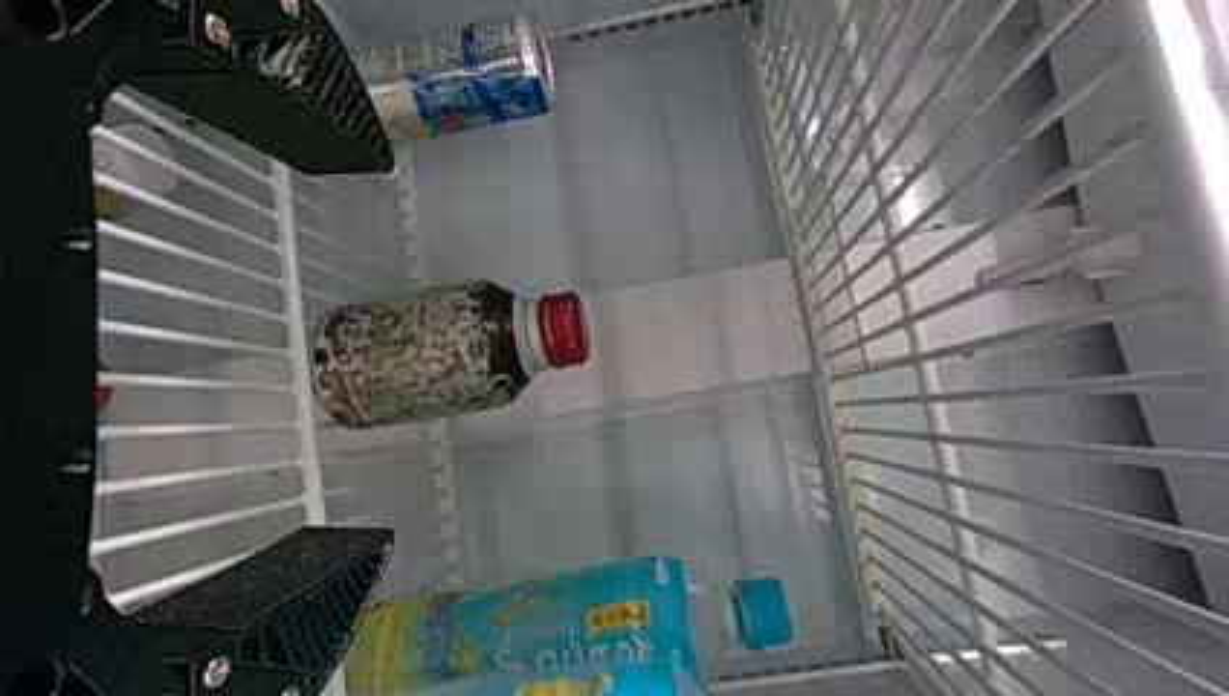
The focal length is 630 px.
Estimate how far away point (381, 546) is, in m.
0.159
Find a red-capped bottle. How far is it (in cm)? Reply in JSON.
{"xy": [421, 355], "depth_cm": 29.1}
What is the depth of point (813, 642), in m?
0.432
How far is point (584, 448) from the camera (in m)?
0.474
